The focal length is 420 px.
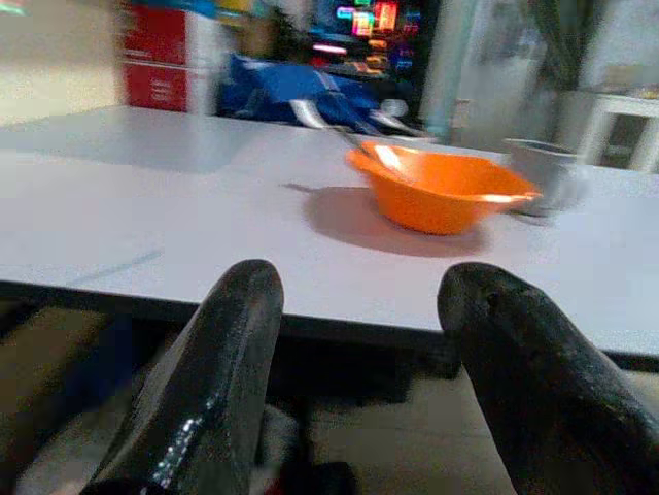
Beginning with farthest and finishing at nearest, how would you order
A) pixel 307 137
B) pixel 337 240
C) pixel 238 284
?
pixel 307 137 → pixel 337 240 → pixel 238 284

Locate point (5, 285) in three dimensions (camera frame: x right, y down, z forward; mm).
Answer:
(-201, 26, 257)

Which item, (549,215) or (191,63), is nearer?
(549,215)

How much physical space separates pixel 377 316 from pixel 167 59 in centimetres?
80.4

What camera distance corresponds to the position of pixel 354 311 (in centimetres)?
26.2

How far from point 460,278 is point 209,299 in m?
0.053

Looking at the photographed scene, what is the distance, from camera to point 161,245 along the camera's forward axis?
0.312 m

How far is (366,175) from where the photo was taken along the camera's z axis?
402mm

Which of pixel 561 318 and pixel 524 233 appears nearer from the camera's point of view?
pixel 561 318

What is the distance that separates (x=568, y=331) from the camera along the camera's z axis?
67 mm

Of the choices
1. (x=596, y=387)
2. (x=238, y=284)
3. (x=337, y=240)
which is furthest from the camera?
(x=337, y=240)

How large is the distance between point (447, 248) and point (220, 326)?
33.3 centimetres

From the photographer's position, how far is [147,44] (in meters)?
0.838

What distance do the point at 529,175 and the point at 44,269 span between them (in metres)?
0.484

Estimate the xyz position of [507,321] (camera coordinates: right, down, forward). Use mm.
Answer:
(31, 14, 73)

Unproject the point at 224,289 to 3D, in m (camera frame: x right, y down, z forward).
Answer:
(-0.020, 0.009, 0.080)

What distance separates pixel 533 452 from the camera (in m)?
0.066

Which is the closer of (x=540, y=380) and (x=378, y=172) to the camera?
(x=540, y=380)

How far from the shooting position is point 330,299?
27.2cm

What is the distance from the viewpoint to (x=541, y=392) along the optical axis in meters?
0.063

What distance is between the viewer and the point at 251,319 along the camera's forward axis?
0.071 m

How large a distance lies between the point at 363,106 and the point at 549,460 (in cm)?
101.8

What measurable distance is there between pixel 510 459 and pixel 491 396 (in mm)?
11
